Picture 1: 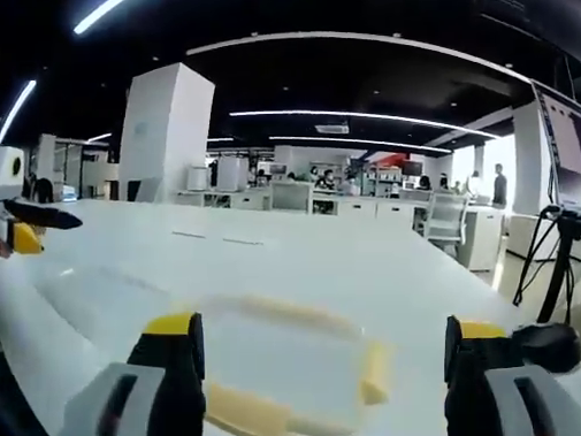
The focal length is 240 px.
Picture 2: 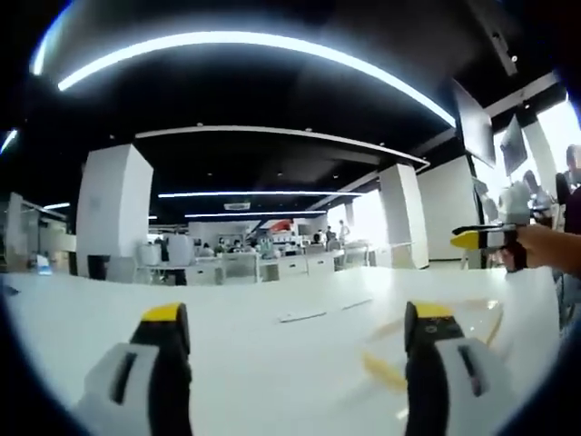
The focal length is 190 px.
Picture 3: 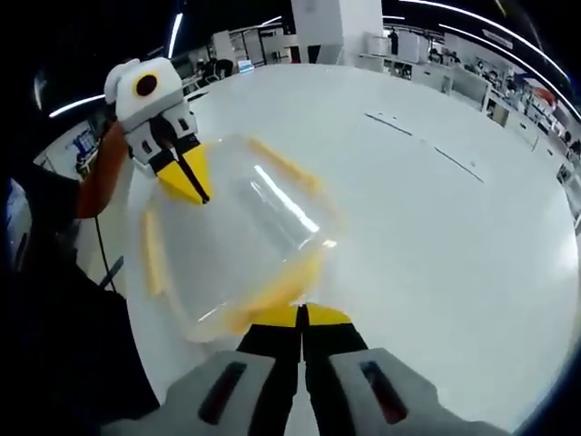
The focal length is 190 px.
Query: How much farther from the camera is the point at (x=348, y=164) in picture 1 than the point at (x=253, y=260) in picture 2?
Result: 2.88 m
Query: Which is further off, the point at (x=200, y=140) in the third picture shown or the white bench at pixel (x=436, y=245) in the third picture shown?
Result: the point at (x=200, y=140) in the third picture shown
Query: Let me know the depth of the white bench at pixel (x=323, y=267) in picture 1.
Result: ~0.45 m
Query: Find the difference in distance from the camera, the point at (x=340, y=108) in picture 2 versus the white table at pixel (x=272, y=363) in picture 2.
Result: ~2.31 m
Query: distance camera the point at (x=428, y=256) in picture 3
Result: ~0.17 m
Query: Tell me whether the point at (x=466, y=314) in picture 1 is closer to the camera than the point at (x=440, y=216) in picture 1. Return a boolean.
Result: true
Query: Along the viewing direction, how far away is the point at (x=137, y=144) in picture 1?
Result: ~3.03 m
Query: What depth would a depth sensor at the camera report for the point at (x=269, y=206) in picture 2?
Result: ~5.63 m
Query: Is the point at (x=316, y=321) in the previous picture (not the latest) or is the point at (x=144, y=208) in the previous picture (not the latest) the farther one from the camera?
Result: the point at (x=144, y=208) in the previous picture (not the latest)
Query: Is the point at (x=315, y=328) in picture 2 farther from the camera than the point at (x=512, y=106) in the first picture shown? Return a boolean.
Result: false
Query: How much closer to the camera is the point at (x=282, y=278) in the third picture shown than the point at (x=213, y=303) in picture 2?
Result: 0.43 m
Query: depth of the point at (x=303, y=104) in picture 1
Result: ~4.77 m
